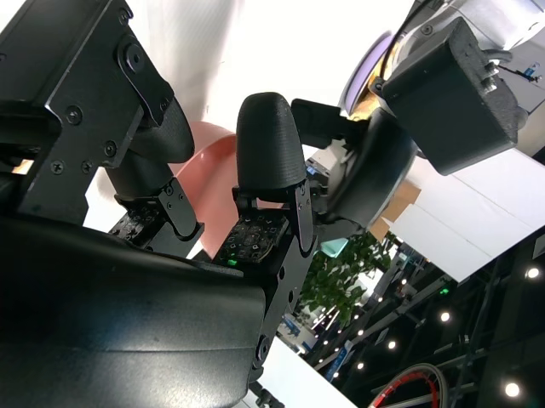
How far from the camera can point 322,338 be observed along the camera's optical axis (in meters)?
5.047

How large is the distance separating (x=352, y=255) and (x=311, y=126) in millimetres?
3705

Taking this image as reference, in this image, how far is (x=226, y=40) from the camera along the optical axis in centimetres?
30.1

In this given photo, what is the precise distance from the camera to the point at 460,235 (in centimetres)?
216.9

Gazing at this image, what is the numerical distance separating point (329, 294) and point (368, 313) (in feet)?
5.111

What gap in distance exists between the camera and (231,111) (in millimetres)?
390

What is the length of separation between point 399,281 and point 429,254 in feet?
9.186

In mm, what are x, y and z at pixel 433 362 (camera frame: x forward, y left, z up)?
(3944, -1874, -1857)

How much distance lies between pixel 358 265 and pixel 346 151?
12.165ft

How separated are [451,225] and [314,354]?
11.782 ft

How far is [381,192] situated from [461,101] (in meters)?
0.111

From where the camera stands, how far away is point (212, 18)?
0.269 metres

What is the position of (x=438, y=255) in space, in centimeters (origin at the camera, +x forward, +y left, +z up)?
(231.4, -113.6, -34.0)

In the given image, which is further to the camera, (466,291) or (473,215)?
(466,291)

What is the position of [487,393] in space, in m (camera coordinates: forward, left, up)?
(2.997, -1.920, -1.691)

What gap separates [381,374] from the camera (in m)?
4.709

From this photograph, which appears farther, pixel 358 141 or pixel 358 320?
pixel 358 320

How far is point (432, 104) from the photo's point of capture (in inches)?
6.05

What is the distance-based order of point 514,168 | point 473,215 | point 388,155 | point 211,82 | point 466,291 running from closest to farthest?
point 388,155
point 211,82
point 514,168
point 473,215
point 466,291

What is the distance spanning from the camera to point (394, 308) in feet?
15.946

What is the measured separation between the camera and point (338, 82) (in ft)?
2.106

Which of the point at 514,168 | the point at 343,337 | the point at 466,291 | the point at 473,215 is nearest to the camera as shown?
the point at 514,168

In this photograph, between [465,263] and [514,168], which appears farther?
[465,263]
